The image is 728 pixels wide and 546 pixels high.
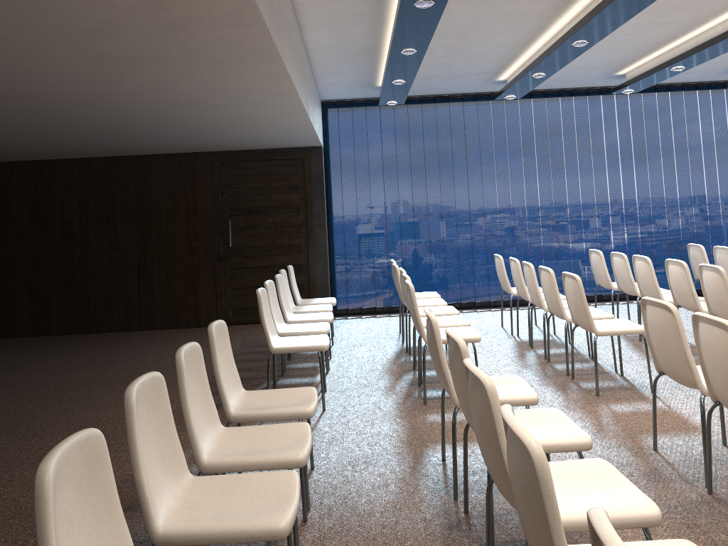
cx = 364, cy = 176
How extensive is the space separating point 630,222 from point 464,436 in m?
7.05

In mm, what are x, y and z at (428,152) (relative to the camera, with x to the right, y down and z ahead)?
(941, -355, 9117)

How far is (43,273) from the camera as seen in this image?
8.70 metres

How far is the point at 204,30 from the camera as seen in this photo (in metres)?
3.35

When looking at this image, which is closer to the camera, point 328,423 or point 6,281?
point 328,423

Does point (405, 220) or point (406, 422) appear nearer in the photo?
point (406, 422)

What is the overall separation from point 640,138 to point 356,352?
18.0ft

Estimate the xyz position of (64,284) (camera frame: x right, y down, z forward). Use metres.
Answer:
(-4.18, 1.50, 8.69)

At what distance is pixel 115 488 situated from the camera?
1.73 meters

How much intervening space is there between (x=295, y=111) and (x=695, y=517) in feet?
14.4

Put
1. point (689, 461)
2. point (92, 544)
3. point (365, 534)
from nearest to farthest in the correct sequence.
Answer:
point (92, 544) → point (365, 534) → point (689, 461)

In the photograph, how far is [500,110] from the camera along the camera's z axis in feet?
30.2

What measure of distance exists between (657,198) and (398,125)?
395 cm

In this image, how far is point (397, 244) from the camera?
356 inches

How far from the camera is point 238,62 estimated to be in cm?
404

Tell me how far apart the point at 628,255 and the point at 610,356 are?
3611mm

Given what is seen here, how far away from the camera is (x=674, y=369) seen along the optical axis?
3.28 m

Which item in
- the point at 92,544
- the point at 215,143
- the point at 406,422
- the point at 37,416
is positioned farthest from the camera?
the point at 215,143

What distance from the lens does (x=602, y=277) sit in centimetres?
725

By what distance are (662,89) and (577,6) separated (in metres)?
4.57

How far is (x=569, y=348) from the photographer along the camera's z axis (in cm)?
626

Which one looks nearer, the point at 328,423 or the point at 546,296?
the point at 328,423

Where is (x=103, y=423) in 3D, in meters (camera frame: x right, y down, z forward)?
(-1.92, 1.82, 4.60)
